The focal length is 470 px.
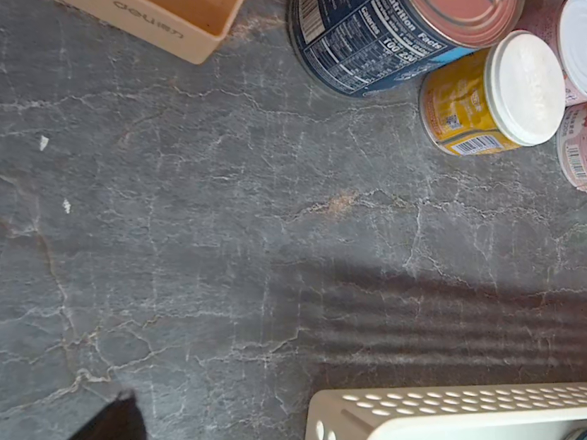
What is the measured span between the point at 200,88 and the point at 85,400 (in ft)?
0.492

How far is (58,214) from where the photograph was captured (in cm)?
24.3

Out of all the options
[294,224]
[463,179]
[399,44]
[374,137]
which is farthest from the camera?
[463,179]

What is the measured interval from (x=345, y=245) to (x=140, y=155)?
12.6 centimetres

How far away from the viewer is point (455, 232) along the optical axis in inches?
13.07

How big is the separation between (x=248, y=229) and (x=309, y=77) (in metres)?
0.094

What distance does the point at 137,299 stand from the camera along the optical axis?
25.6 cm

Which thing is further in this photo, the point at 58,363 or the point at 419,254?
the point at 419,254

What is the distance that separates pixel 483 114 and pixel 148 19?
18.8cm

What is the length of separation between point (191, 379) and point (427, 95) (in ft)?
0.705

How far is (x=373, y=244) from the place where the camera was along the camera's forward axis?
306 millimetres

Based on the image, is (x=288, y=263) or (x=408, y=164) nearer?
(x=288, y=263)

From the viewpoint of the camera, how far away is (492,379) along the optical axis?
34.3 centimetres

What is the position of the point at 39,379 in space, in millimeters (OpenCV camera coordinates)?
(-108, 63, 242)

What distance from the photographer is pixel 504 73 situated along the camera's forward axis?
254 mm

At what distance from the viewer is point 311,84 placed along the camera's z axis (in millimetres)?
290

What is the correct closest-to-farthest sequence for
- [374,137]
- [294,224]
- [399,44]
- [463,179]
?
[399,44]
[294,224]
[374,137]
[463,179]

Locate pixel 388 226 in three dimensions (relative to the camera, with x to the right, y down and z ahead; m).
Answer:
(0.064, 0.003, 0.311)

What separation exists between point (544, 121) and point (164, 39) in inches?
8.70

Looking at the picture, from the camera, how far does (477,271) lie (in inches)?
13.37

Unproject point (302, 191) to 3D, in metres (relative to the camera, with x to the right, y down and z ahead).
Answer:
(0.007, -0.017, 0.288)

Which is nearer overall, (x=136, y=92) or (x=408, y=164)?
(x=136, y=92)

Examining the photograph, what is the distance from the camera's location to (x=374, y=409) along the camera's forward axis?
0.244 m
